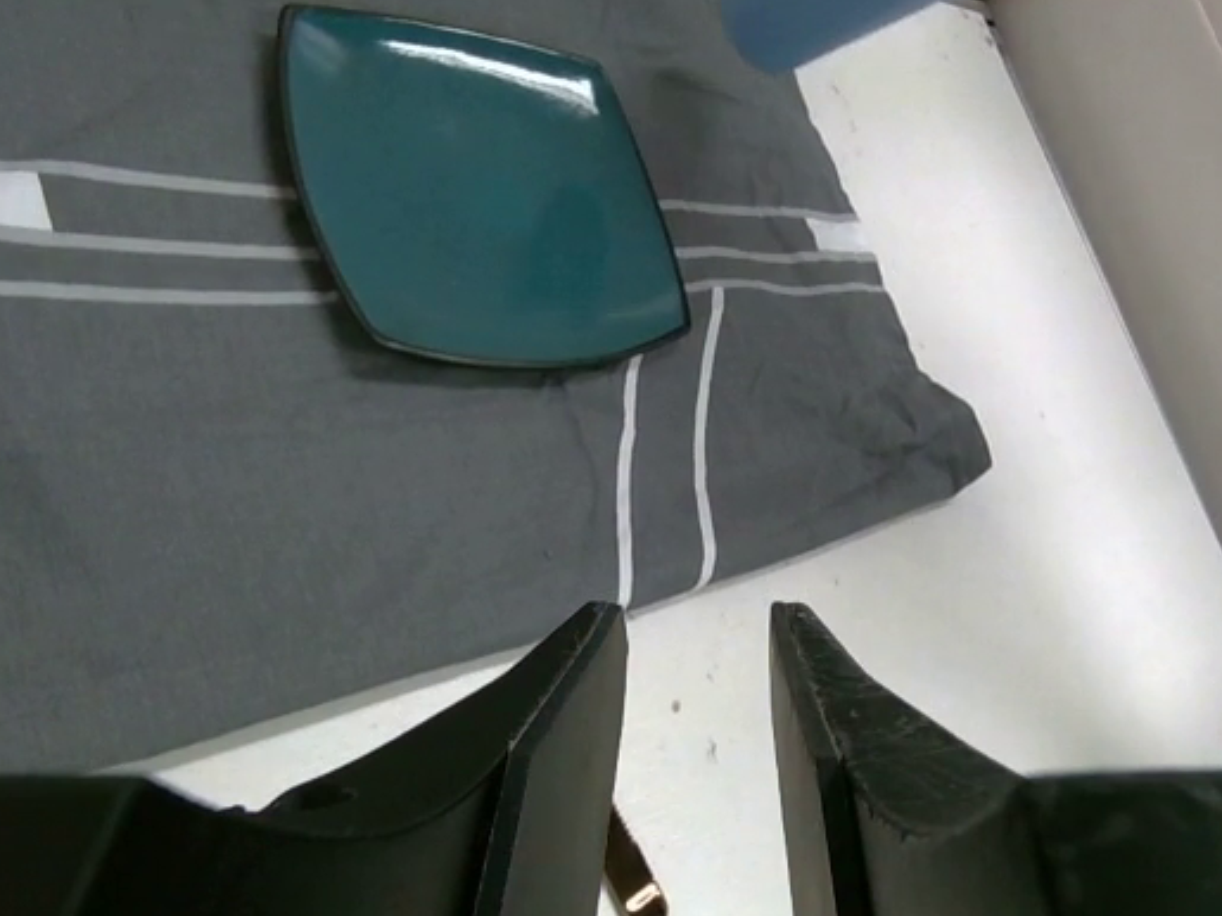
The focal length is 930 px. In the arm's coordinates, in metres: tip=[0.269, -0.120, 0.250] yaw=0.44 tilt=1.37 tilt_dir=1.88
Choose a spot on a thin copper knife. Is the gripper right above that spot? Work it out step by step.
Thin copper knife: at (629, 876)
Going straight down, the gripper lands at: (346, 798)
Error right in the picture ≈ 0.119 m
Error up in the picture ≈ -0.020 m
Picture right, in the arm's axes = (cos(yaw), sin(yaw)) = (cos(0.44), sin(0.44)) = (0.905, 0.426)
Picture up, in the arm's axes = (-sin(yaw), cos(yaw)) = (-0.426, 0.905)
Move = error right · picture right + error up · picture up = 0.119 · (0.905, 0.426) + (-0.020) · (-0.426, 0.905) = (0.116, 0.033) m
Goal = tip + move = (0.269, -0.120) + (0.116, 0.033) = (0.385, -0.087) m
Length of the move = √(0.116² + 0.033²) = 0.121 m
Lined up (within 0.02 m)? 0.121 ≥ 0.02, so no
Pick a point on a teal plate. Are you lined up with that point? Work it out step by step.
Teal plate: at (475, 193)
Going straight down, the gripper lands at: (346, 798)
Error right in the picture ≈ 0.010 m
Error up in the picture ≈ 0.272 m
Picture right, in the arm's axes = (cos(yaw), sin(yaw)) = (cos(0.44), sin(0.44)) = (0.905, 0.426)
Picture up, in the arm's axes = (-sin(yaw), cos(yaw)) = (-0.426, 0.905)
Move = error right · picture right + error up · picture up = 0.010 · (0.905, 0.426) + 0.272 · (-0.426, 0.905) = (-0.107, 0.250) m
Goal = tip + move = (0.269, -0.120) + (-0.107, 0.250) = (0.162, 0.130) m
Length of the move = √((-0.107)² + 0.250²) = 0.272 m
Lined up (within 0.02 m)? 0.272 ≥ 0.02, so no
